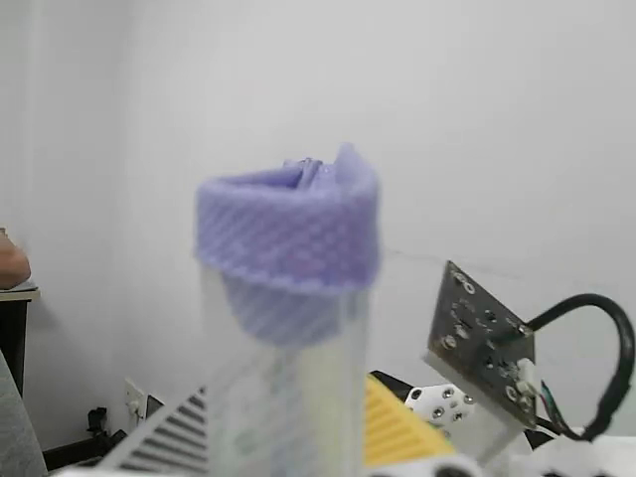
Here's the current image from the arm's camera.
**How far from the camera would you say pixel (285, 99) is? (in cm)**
105 cm

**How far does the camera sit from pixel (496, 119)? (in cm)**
69 cm

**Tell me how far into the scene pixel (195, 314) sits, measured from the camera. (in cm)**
129 cm

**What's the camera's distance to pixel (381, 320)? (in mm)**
834 mm

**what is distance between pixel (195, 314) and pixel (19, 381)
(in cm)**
72 cm

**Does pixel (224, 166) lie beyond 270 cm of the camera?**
no

